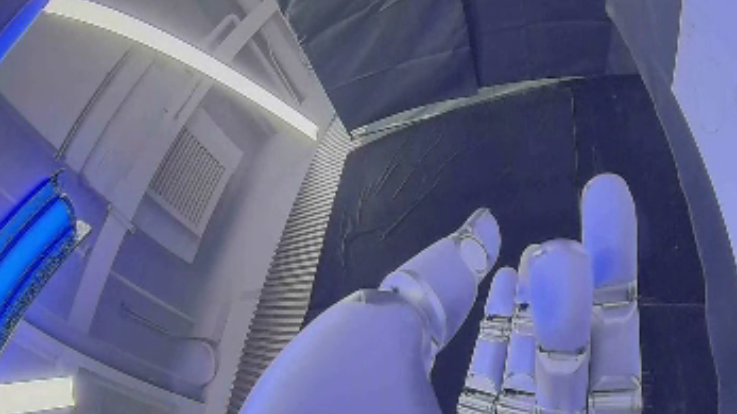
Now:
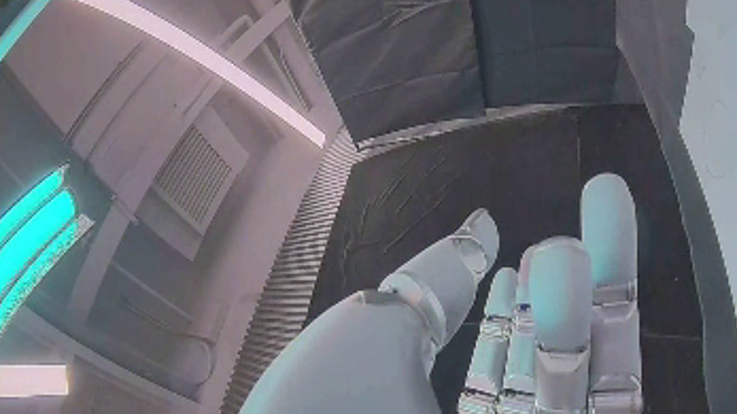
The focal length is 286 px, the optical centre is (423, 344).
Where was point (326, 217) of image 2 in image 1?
[322, 208]
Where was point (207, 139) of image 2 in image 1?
[199, 140]
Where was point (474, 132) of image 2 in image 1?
[468, 112]
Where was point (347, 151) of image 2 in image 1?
[341, 140]
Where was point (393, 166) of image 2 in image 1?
[388, 152]
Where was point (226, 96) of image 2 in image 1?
[216, 96]
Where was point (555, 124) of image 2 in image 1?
[549, 98]
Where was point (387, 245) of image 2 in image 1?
[385, 230]
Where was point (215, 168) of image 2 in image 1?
[209, 169]
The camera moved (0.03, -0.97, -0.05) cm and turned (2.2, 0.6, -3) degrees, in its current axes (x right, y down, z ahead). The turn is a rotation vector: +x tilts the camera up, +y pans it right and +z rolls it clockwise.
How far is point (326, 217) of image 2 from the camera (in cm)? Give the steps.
Same point in image 1: (322, 208)
Lens distortion: too large to triangulate
Estimated depth: about 147.0 cm
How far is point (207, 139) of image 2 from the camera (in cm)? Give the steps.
Same point in image 1: (199, 140)
Lens distortion: too large to triangulate
Estimated depth: about 153.7 cm
